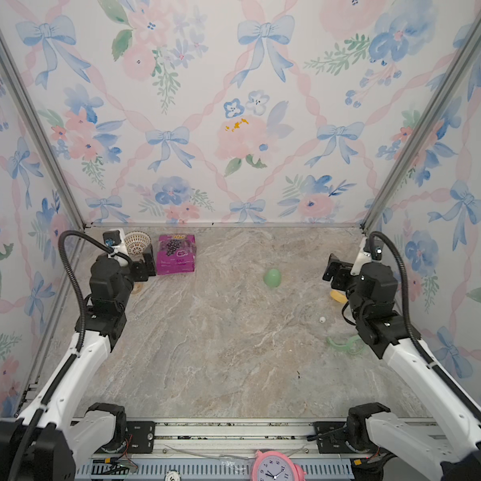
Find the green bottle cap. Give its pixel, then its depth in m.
(272, 277), 1.044 m
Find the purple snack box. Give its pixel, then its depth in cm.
(176, 253), 105.7 cm
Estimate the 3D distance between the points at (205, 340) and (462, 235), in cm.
76.9
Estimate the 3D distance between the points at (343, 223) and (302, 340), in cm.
60.2
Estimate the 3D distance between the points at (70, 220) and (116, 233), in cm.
66.0
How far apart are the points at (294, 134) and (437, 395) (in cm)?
80.6
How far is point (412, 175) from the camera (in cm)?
101.2
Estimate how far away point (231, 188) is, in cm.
114.8
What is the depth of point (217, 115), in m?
0.931
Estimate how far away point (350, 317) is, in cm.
97.8
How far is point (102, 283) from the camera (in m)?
0.570
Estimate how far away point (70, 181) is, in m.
1.108
